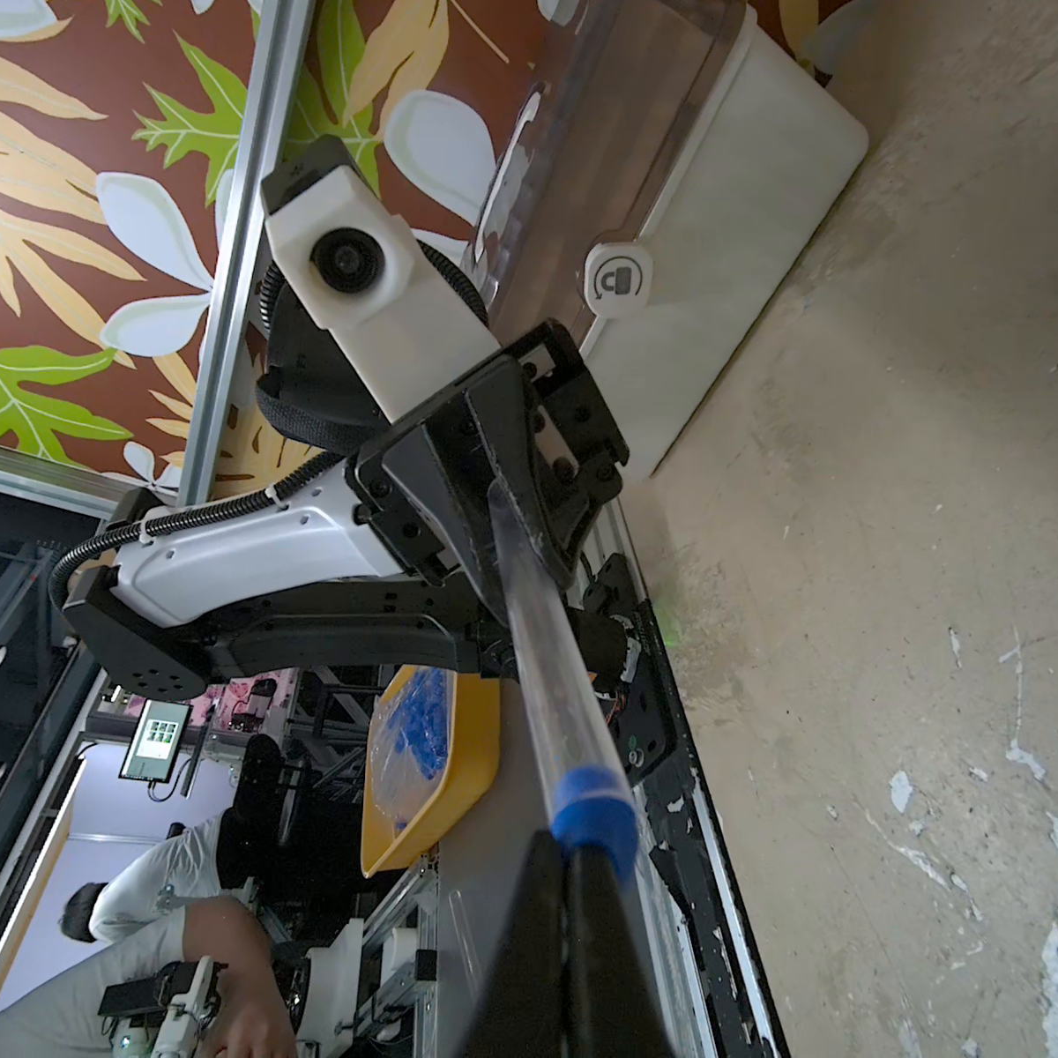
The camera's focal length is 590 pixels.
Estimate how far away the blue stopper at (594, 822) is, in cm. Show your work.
Actual size ≈ 1.3 cm
Edge pixels: (552, 817), (638, 829)
Apparent size = √((638 − 552)² + (829 − 817)²) = 87 px
Depth = focal length × actual size / apparent size = 590 × 1.3 / 87 = 8.8 cm
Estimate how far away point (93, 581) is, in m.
0.363
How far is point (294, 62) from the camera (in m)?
0.455
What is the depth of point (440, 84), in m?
0.506
